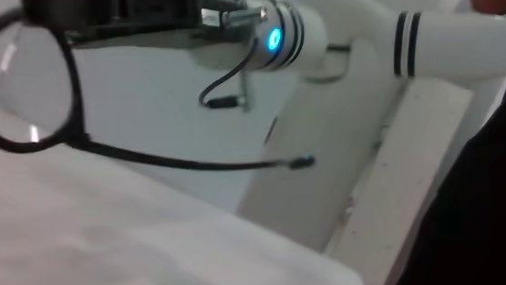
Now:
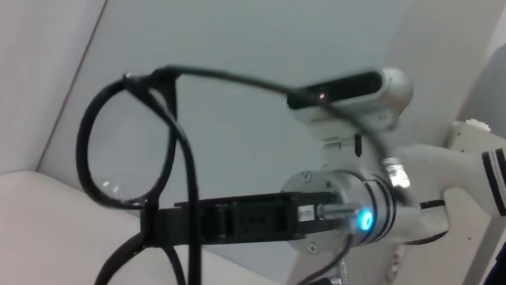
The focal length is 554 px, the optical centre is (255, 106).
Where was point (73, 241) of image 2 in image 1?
[23, 168]
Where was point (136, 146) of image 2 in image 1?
[88, 82]
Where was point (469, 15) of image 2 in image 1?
out of view
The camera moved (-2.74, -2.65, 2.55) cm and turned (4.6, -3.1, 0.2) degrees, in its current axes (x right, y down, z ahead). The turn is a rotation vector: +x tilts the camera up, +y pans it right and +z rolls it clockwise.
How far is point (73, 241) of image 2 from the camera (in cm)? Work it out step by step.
Match in image 1: (23, 168)
Lens distortion: small
Corrected for the turn = (23, 168) rotated by (-4.6, 3.1, -0.2) degrees = (55, 213)
Parallax in y = 213 - 241 = -28 px
Pixels from centre = 213 - 106 = 107 px
Depth = (focal length × move down - pixels from centre × move ahead) / parallax = (554 × (-2.65) - 107 × 2.55) / (-28) = (-1468.1 - 272.85) / (-28) = -1740.95 / (-28) = 62.2 cm
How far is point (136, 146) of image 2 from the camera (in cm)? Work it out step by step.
Match in image 1: (88, 82)
Lens distortion: small
Corrected for the turn = (88, 82) rotated by (-4.6, 3.1, -0.2) degrees = (120, 127)
Parallax in y = 127 - 146 = -19 px
Pixels from centre = 127 - 106 = 21 px
Depth = (focal length × move down - pixels from centre × move ahead) / parallax = (554 × (-2.65) - 21 × 2.55) / (-19) = (-1468.1 - 53.55) / (-19) = -1521.65 / (-19) = 80.1 cm
